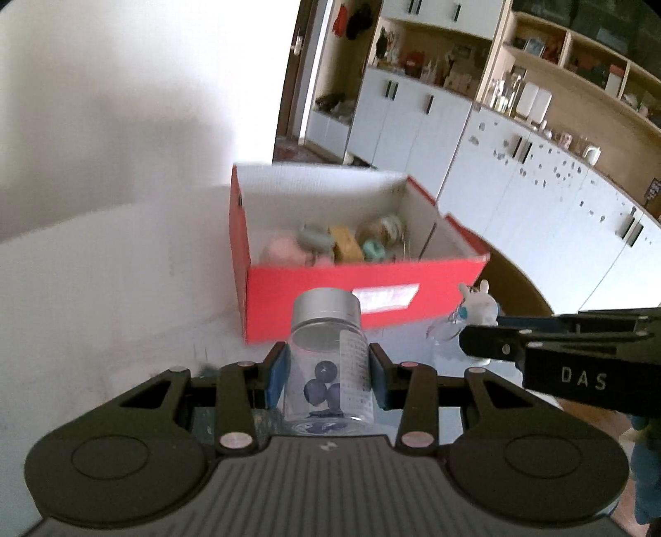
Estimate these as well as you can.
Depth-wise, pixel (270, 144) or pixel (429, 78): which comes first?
pixel (270, 144)

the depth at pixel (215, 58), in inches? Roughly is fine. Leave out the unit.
34

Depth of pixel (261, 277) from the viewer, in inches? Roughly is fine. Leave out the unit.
10

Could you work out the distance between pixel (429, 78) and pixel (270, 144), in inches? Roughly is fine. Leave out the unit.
63

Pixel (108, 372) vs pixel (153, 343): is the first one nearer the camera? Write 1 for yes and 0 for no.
1

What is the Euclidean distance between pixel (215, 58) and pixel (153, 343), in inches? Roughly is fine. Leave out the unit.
41

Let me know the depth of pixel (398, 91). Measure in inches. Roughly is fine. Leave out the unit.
76

